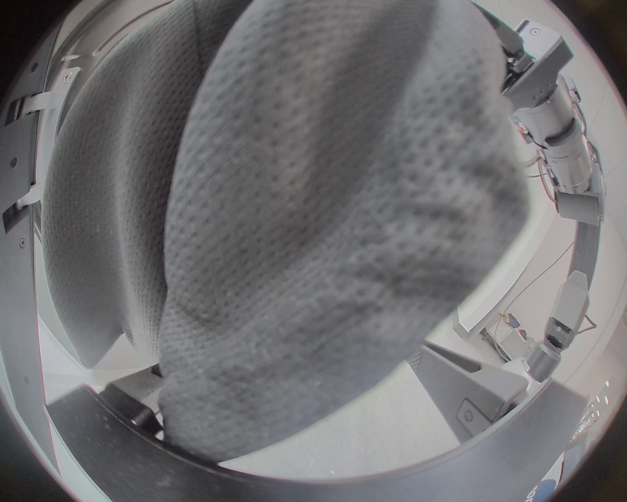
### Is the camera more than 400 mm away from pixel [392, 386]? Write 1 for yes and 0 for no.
1

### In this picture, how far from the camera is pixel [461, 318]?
About 1310 mm.

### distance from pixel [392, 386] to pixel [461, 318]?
About 1433 mm.

